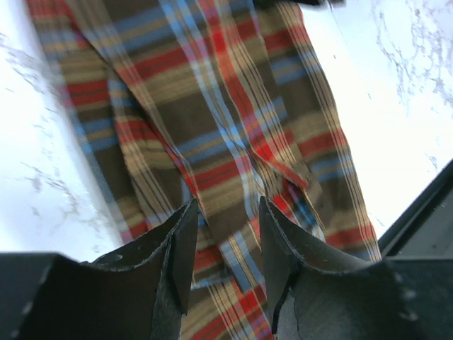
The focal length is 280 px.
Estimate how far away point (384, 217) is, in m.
0.374
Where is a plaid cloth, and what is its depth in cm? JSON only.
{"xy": [200, 99], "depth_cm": 24.8}
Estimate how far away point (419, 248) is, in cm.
39.9
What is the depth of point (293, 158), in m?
0.296
